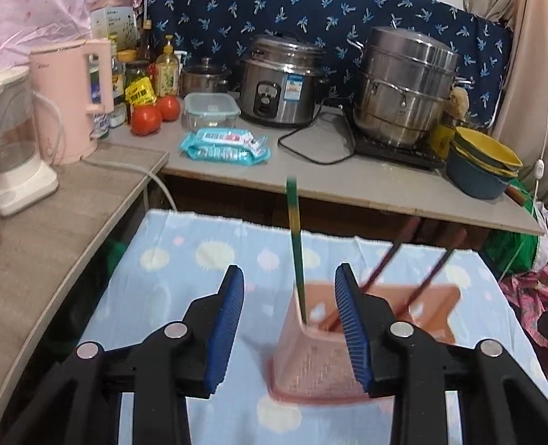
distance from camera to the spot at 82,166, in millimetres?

528 millimetres

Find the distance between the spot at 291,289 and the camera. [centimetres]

44.1 centimetres

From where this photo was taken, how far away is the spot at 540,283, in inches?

30.0 inches

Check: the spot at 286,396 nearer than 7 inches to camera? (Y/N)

N

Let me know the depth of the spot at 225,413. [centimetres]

28.0 centimetres

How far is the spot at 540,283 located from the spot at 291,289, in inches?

38.3 inches

